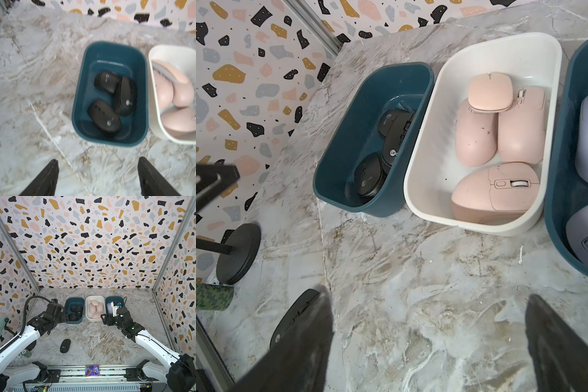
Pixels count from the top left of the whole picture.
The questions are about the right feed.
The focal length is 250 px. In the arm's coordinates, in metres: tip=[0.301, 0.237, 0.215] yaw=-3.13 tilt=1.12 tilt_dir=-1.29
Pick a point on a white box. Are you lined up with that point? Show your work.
White box: at (511, 61)
Going straight down, the gripper lands at: (528, 333)
Gap right in the picture ~ 0.045 m (measured in the arm's xy plane; from this camera angle, the point appears left of the landing spot)
Gap up in the picture ~ 0.301 m
Picture right, in the arm's axes = (cos(yaw), sin(yaw)) = (cos(-3.13), sin(-3.13)) = (-1.000, -0.012)
Picture up, in the arm's axes = (-sin(yaw), cos(yaw)) = (0.012, -1.000)
Move = gap right * picture right + gap up * picture up = 0.045 * (-1.000, -0.012) + 0.301 * (0.012, -1.000) = (-0.041, -0.302) m
Goal = tip + move = (0.301, 0.237) + (-0.041, -0.302) = (0.260, -0.065) m
Length of the move = sqrt((-0.041)**2 + (-0.302)**2) = 0.305 m
Lined up (within 0.02 m)? 0.305 >= 0.02, so no
